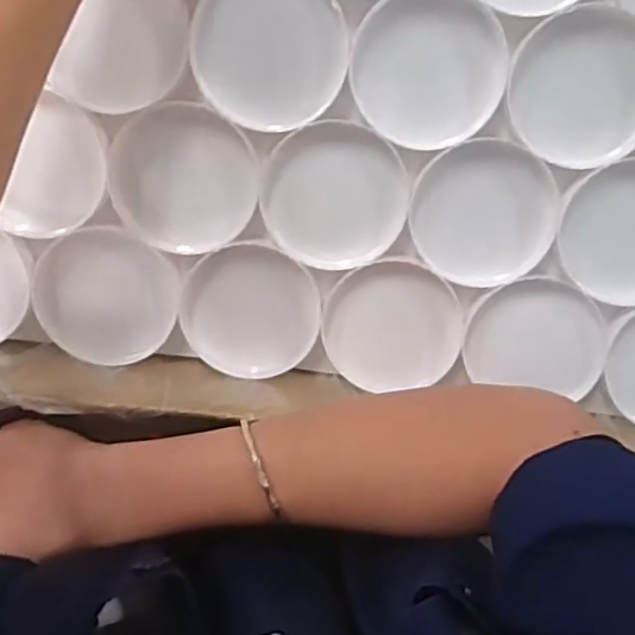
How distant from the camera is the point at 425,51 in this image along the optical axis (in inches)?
14.00

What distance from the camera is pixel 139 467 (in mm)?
356

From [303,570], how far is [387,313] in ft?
0.47

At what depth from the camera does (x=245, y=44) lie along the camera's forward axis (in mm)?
359

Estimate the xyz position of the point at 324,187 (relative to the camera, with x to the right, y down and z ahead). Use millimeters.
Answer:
(4, -70, 385)

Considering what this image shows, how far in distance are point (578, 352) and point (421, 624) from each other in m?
0.19

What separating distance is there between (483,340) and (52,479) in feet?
0.79

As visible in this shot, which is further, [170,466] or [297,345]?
[297,345]

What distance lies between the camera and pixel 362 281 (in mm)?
391

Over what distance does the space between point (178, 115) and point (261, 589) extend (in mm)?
237

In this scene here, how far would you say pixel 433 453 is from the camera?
0.32 metres

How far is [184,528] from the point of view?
0.35m

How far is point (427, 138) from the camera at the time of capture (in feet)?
1.22

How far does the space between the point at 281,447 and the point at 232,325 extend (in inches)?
3.64

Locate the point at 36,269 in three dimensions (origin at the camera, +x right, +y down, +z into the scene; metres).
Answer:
(-0.152, -0.026, 0.392)

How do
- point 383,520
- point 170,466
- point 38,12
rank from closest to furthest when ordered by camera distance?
point 38,12, point 383,520, point 170,466

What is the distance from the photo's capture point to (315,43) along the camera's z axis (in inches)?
14.11

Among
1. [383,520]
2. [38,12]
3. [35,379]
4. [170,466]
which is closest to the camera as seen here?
[38,12]

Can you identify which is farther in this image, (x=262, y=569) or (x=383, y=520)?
(x=262, y=569)

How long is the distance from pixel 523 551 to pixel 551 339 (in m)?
0.14

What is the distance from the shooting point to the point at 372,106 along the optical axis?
0.37 metres

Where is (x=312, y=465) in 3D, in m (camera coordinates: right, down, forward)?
(-0.002, 0.069, 0.332)

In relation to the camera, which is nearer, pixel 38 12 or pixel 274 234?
pixel 38 12
